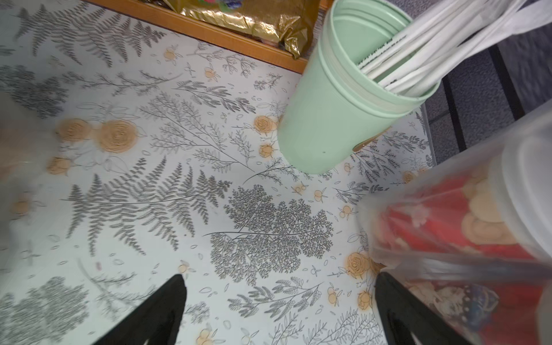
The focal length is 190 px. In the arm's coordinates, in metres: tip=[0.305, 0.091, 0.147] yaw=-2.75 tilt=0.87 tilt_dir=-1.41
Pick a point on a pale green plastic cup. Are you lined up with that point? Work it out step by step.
Pale green plastic cup: at (340, 109)
Going straight down, the gripper lands at: (247, 268)
Error right in the image: about 0.057 m
Error up in the image: about 0.122 m
Image right, in the arm's axes = (cos(yaw), sin(yaw)) = (cos(-2.75), sin(-2.75)) = (-0.924, -0.382)
Image up, in the arm's axes = (-sin(yaw), cos(yaw)) = (0.382, -0.924)
Move = error right * image right + error up * image up = 0.057 * (-0.924, -0.382) + 0.122 * (0.382, -0.924) = (-0.006, -0.135) m
New position = tip + move = (0.305, 0.091) + (-0.006, -0.135) = (0.299, -0.044) m
Distance to move = sqrt((-0.006)^2 + (-0.135)^2) = 0.135 m
Lined up (within 0.02 m)? 0.135 >= 0.02, so no
